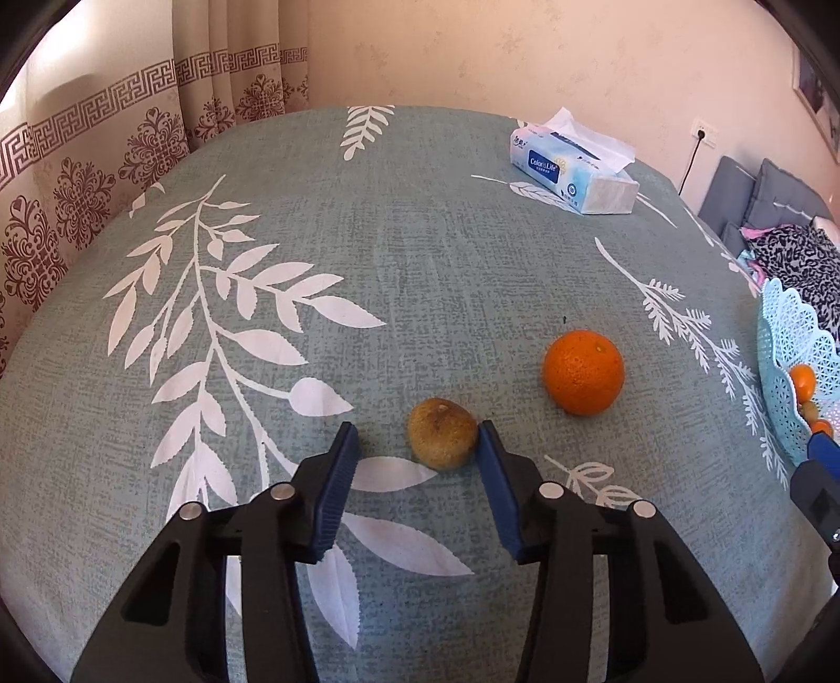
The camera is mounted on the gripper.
With only a small cloth at hand, which would be easier to cover completely, the tissue box at 546,155 or the brown round fruit at 441,430?
Answer: the brown round fruit
If the arm's fingers were set just wide enough for the brown round fruit at 441,430, would they be too wide for the tissue box at 546,155?
Answer: no
